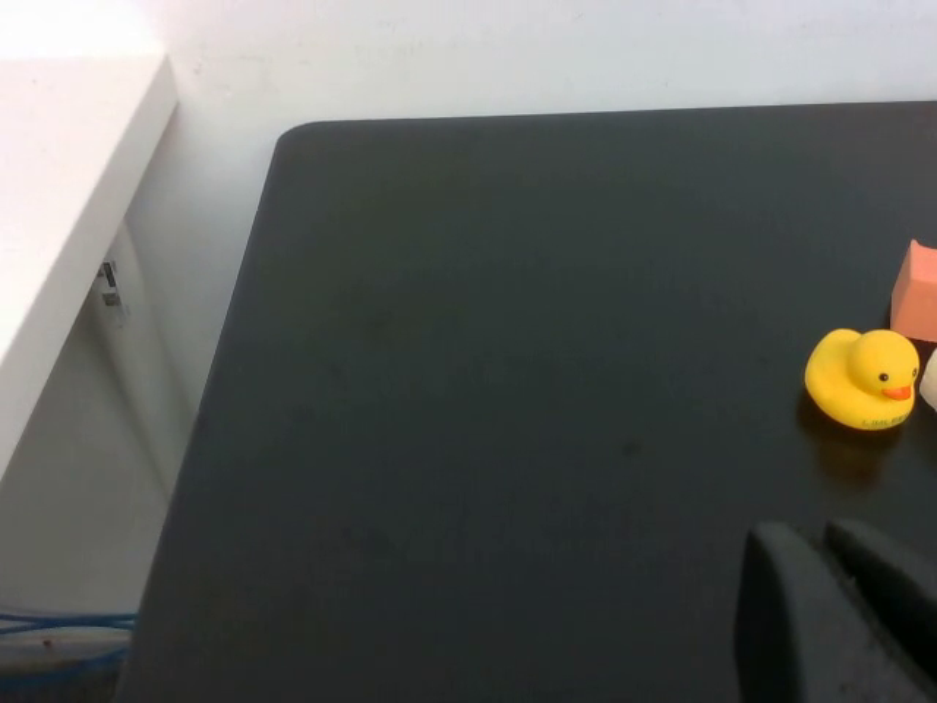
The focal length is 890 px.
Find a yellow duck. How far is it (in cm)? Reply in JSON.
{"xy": [860, 377], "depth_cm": 42.3}
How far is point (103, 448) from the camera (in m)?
0.905
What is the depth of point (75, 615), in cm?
109.8
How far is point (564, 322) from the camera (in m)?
0.499
